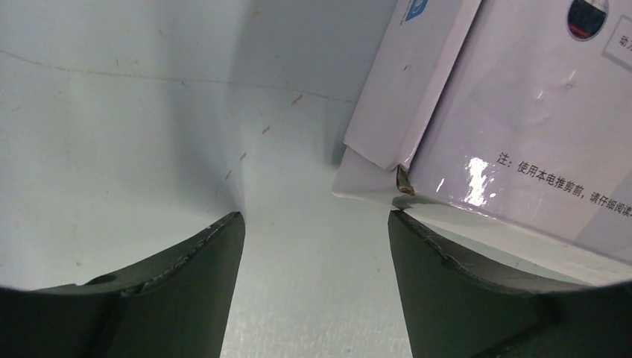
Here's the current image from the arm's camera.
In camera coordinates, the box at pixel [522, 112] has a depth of 104 millimeters.
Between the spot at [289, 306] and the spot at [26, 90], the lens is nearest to the spot at [26, 90].
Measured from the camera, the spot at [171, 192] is 145 millimeters away.
